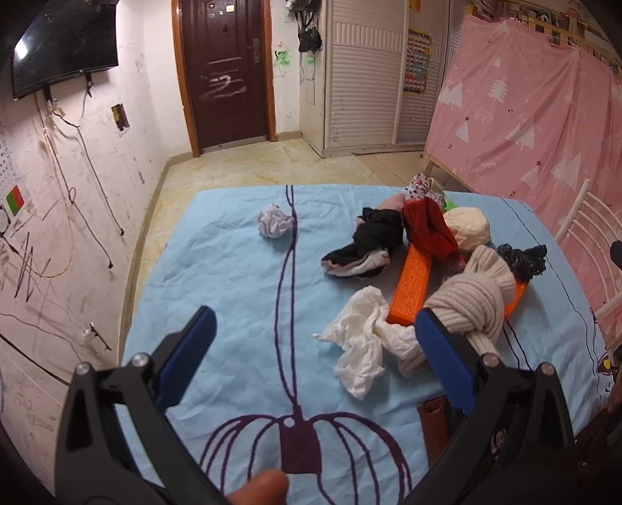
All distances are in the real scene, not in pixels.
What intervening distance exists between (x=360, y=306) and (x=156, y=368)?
13.6cm

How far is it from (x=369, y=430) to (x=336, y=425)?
23mm

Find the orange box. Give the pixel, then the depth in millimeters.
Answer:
(412, 287), 177 millimeters

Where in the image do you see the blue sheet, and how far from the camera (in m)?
[233,280], 0.208 m

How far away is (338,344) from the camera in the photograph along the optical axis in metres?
0.158

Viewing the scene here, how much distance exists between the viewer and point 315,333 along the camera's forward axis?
17.3cm

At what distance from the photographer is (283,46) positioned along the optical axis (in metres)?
1.653

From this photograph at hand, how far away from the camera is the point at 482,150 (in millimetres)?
1187

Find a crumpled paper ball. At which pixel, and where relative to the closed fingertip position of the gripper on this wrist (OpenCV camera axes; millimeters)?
(275, 221), offset (-38, -59, 102)

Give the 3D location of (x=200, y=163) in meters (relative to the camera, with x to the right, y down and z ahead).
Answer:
(-1.105, -0.788, 2.028)

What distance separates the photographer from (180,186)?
174.3cm

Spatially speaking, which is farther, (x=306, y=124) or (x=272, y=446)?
(x=306, y=124)

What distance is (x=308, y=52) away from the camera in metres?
1.507

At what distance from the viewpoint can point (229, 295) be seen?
19.5 centimetres

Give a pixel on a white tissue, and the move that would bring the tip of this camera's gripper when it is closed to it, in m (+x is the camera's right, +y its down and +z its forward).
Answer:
(360, 349), offset (0.029, 0.033, 0.012)

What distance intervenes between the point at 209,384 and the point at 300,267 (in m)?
0.130

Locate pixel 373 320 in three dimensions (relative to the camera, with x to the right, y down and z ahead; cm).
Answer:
(4.0, 5.1, 15.5)

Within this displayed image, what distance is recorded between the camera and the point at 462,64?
1067 millimetres

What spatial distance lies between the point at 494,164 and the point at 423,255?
4.851 ft

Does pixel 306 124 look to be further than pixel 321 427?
Yes

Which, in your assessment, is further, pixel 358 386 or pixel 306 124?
pixel 306 124
